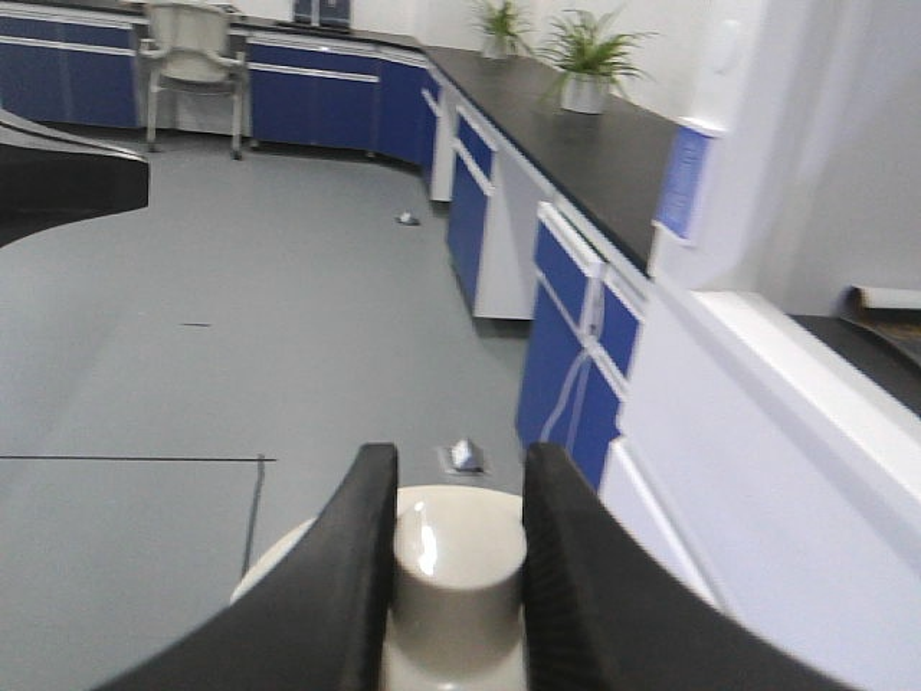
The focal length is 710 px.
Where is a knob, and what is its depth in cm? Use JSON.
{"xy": [458, 569], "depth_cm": 10.3}
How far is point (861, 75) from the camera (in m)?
0.584
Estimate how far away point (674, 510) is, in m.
0.713
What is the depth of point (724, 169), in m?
0.619
